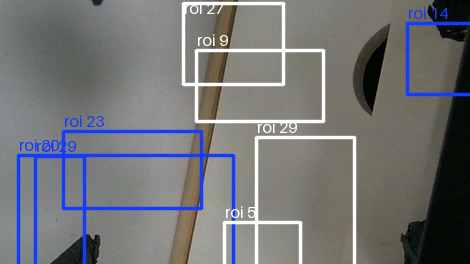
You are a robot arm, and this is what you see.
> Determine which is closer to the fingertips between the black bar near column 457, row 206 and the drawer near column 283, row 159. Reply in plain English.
closer: the black bar
